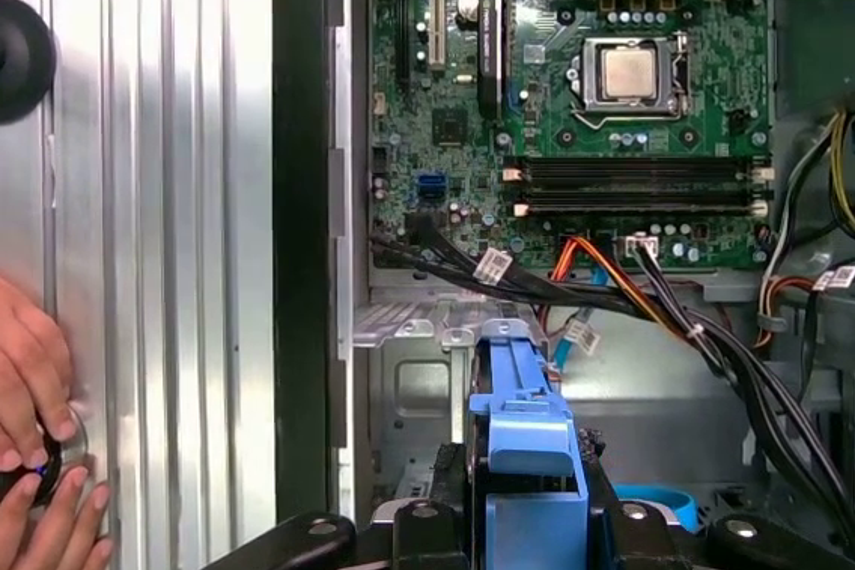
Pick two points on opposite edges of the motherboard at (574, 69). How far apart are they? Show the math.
True size ≈ 24.2 cm
Edge pixels: (374, 69), (768, 69)
Apparent size = 768 - 374 = 394 px
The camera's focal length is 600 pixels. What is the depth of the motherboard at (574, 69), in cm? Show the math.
Distance = focal length · true size / apparent size = 600 · 24.2 / 394 = 36.9 cm
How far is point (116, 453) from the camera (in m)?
0.385
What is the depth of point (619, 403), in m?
0.382
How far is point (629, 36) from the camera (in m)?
0.362
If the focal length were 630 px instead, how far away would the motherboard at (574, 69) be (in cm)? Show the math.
Distance = focal length · true size / apparent size = 630 · 24.2 / 394 = 38.7 cm
